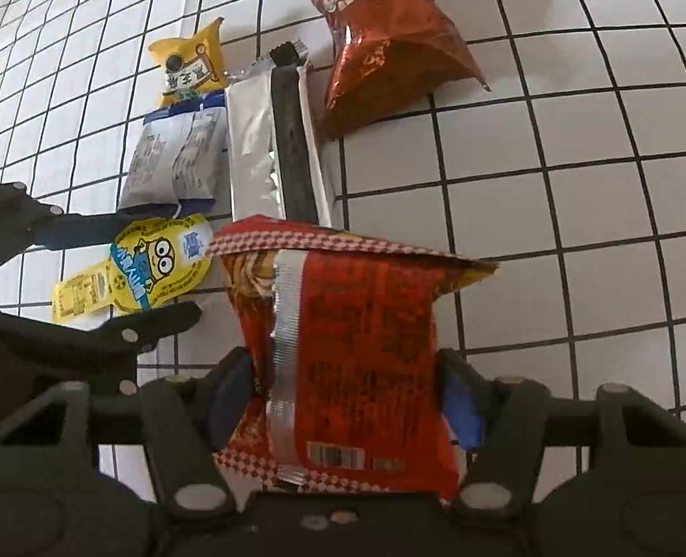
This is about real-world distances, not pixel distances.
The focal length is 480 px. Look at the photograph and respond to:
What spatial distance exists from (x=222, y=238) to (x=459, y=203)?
114mm

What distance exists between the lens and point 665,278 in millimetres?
178

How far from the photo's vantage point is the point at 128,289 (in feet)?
0.777

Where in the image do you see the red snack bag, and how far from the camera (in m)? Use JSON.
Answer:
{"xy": [350, 356], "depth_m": 0.129}

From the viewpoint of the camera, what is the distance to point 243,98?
0.760 feet

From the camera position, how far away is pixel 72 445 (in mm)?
67

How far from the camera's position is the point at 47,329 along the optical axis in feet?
0.538

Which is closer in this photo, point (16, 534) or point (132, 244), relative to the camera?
point (16, 534)

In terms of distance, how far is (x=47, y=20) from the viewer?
1.130 ft

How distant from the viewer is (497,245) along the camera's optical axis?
0.667 feet

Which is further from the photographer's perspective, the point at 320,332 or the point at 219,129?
the point at 219,129

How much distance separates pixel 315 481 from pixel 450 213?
0.430 ft

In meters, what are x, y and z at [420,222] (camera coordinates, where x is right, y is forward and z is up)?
(0.035, 0.215, 0.025)

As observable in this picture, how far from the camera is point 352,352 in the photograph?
129mm

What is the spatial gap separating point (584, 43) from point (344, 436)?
219mm

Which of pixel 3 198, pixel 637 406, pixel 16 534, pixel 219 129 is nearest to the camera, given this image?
pixel 16 534

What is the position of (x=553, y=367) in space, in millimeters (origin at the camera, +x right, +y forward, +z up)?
(88, 188, -39)

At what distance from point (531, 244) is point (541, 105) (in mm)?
70
